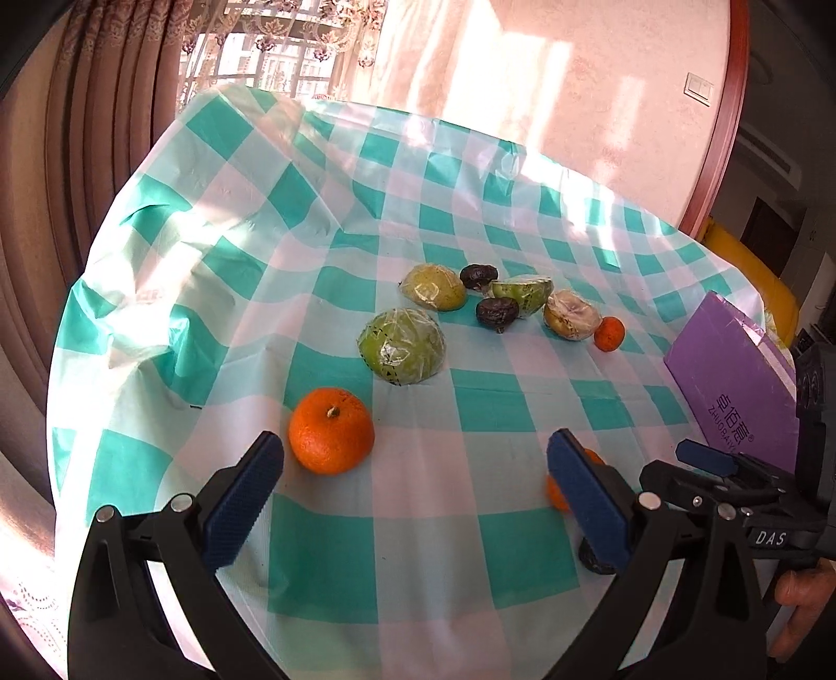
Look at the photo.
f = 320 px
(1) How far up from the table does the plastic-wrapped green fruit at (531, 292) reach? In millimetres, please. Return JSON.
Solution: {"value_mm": 46}
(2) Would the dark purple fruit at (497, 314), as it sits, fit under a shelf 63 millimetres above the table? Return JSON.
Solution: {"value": true}
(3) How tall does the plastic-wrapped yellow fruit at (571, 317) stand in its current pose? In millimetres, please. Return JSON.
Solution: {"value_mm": 34}
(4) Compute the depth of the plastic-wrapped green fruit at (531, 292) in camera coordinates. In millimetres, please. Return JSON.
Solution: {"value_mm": 281}
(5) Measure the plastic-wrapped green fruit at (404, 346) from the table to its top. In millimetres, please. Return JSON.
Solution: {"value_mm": 33}
